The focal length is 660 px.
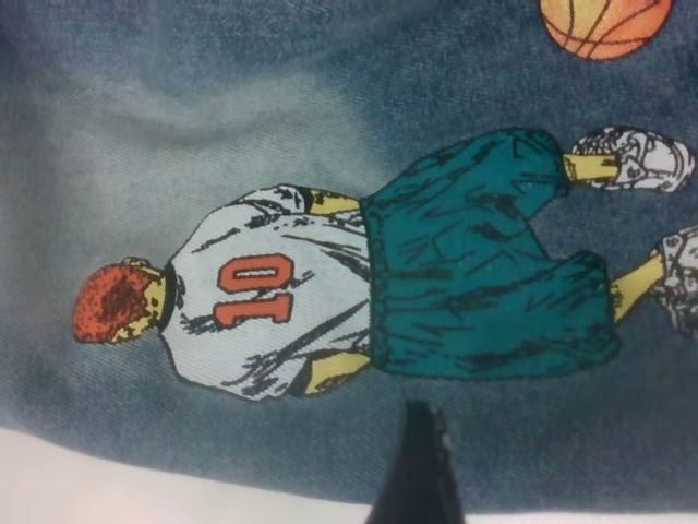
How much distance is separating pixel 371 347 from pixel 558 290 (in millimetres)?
43

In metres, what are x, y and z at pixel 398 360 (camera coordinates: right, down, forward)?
(0.013, 0.021, 0.150)

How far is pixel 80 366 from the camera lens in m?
0.168

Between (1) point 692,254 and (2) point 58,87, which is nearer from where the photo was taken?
(1) point 692,254

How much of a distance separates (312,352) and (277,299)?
0.052 feet

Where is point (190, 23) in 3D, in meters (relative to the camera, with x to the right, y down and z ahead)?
(-0.039, -0.062, 0.170)

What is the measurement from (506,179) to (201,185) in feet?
0.266

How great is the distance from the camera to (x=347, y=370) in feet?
0.502

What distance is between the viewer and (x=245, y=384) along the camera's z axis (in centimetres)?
15.7

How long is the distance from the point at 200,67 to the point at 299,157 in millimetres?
35

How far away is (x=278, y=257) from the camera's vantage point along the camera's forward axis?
0.164 m

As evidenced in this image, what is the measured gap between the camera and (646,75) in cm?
13.7

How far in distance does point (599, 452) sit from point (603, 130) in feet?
0.216

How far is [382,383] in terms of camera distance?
0.150 metres

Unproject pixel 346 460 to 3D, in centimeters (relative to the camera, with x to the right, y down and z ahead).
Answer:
(0.1, 4.2, 14.6)

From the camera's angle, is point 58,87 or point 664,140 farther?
point 58,87

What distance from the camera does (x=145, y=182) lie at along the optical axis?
0.185 meters

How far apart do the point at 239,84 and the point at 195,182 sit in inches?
1.13

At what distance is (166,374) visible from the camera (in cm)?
16.3

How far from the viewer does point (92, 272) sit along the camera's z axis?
0.590 ft
